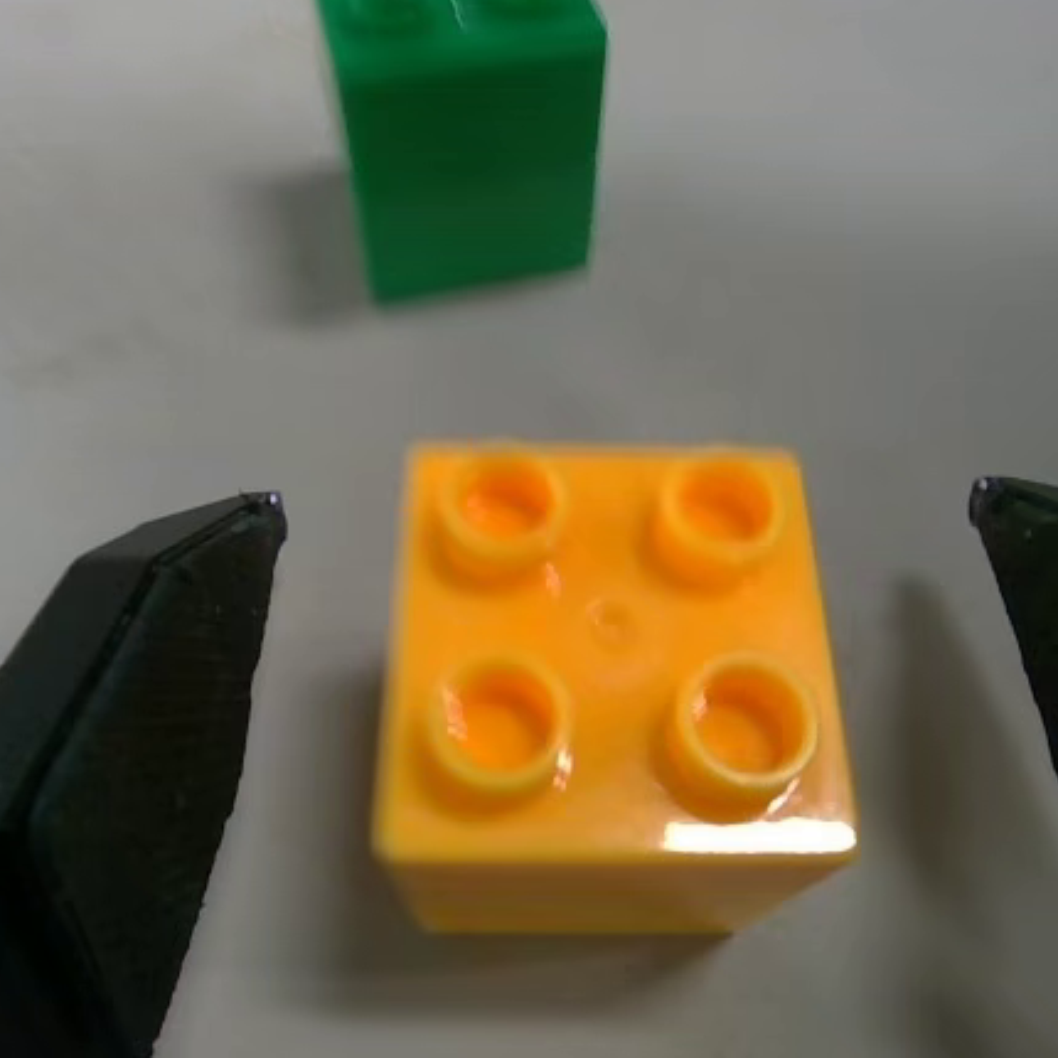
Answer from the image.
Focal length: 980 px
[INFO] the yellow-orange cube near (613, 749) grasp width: 0.035 metres
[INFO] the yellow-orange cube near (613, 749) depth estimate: 0.072 metres
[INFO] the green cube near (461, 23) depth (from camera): 0.108 metres
